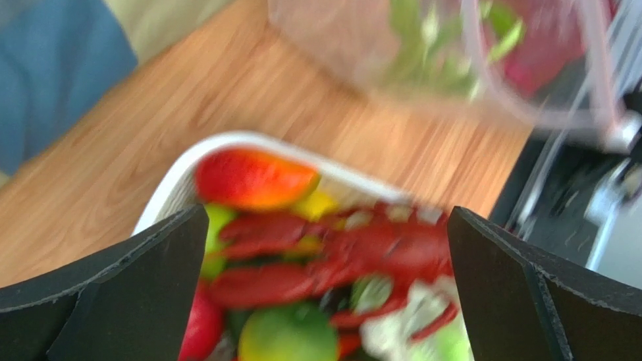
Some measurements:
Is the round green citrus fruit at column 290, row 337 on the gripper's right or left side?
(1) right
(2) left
2
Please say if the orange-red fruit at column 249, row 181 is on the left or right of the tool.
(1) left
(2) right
1
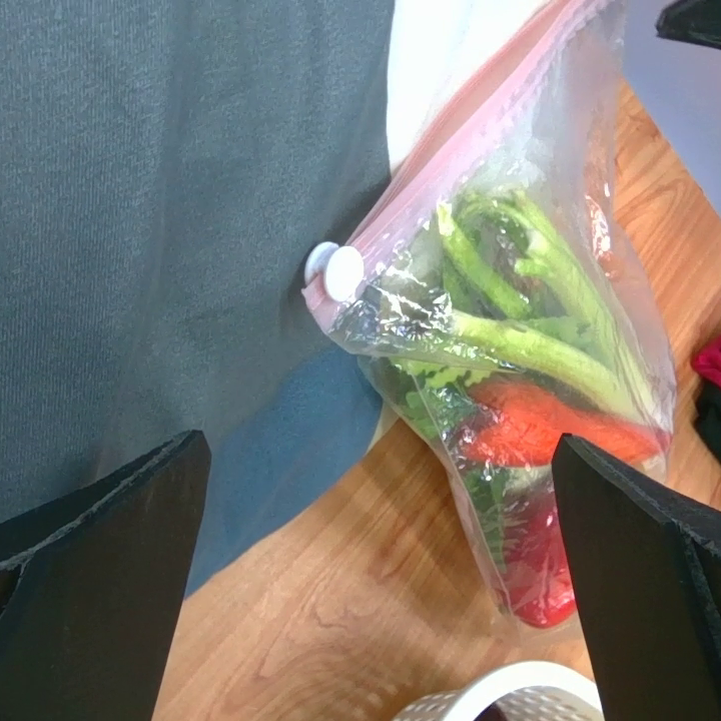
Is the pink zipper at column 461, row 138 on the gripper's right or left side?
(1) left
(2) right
2
